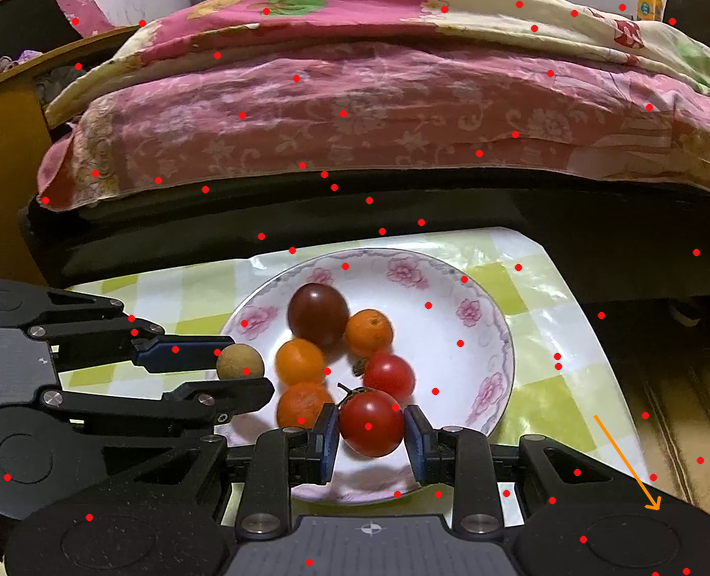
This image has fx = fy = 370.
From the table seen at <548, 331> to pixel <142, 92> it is 416 millimeters.
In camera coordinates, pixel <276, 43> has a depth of 280 millimeters.
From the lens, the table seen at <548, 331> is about 237 millimeters away.
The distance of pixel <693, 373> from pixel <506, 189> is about 552 millimeters.
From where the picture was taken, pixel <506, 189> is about 301 millimeters away.
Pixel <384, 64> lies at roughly 271 millimeters from the camera.
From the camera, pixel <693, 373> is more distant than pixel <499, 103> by 190 millimeters.
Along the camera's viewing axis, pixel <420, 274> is 262 millimeters out.
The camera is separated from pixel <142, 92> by 289 millimeters.
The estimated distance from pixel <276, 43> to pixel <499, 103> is 200 millimeters.
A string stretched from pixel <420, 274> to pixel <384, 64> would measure 179 millimeters.
